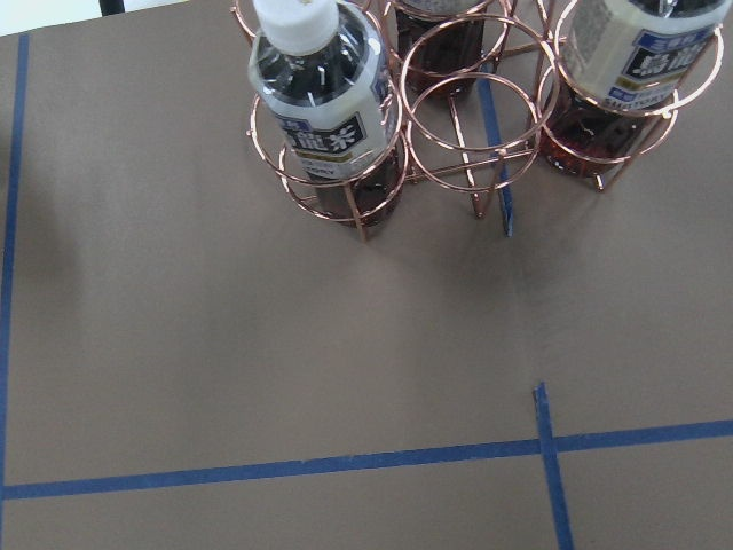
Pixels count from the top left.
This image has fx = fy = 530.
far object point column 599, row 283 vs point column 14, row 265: Point column 14, row 265.
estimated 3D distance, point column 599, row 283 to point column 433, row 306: 11.4 cm.
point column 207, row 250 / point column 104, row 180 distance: 11.2 cm.
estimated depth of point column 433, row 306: 37.6 cm.
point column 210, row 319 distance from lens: 39.8 cm.
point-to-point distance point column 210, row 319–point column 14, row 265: 17.6 cm.
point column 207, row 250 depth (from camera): 41.1 cm.
